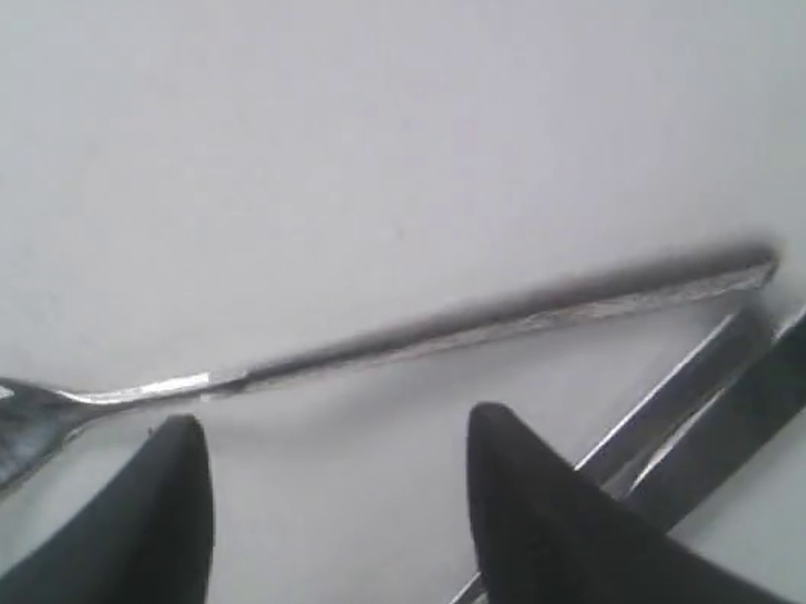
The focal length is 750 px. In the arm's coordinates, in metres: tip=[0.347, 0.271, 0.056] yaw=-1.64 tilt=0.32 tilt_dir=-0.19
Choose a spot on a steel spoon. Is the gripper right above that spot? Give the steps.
Steel spoon: at (298, 361)
Spot straight below the gripper: (311, 440)
Offset right in the image ≈ -0.004 m
Offset up in the image ≈ 0.018 m
Image right, in the arm's axes = (cos(yaw), sin(yaw)) = (cos(-1.64), sin(-1.64)) = (-0.069, -0.998)
Image up, in the arm's axes = (-sin(yaw), cos(yaw)) = (0.998, -0.069)
Move = offset right * image right + offset up * image up = -0.004 * (-0.069, -0.998) + 0.018 * (0.998, -0.069) = (0.018, 0.003) m
Target = tip + move = (0.347, 0.271) + (0.018, 0.003) = (0.365, 0.274) m
Length of the move = sqrt(0.018^2 + 0.003^2) = 0.018 m
Lined up (within 0.02 m)? 0.018 < 0.02, so yes
